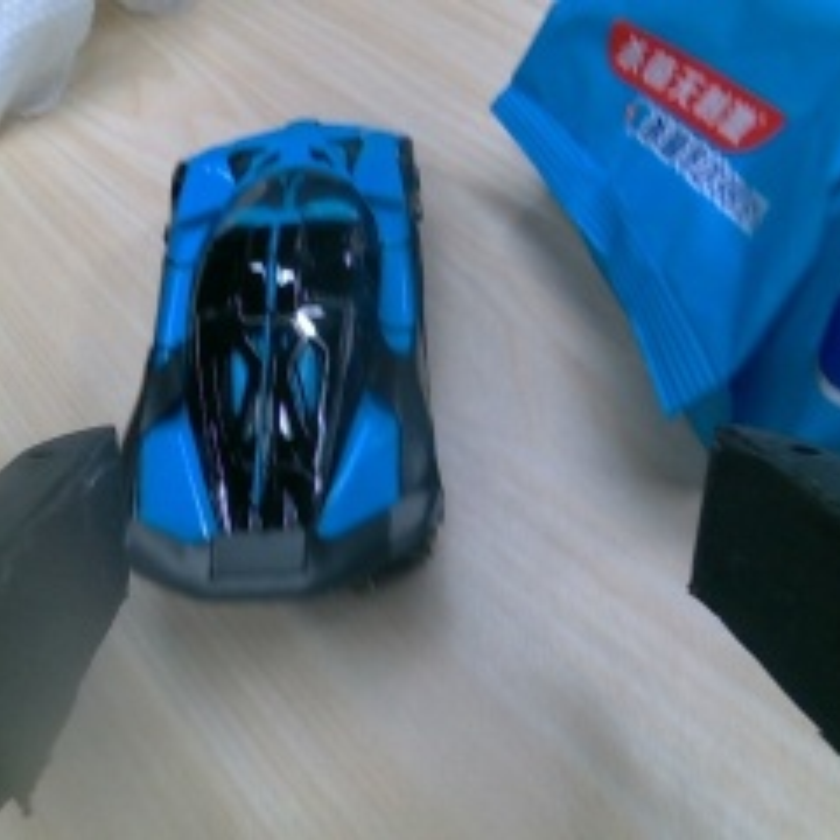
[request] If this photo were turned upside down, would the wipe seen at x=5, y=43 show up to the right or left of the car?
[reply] right
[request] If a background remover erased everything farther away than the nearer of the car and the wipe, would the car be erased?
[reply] no
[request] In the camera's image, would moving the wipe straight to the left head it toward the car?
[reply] no
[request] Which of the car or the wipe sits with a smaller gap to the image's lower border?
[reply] the car
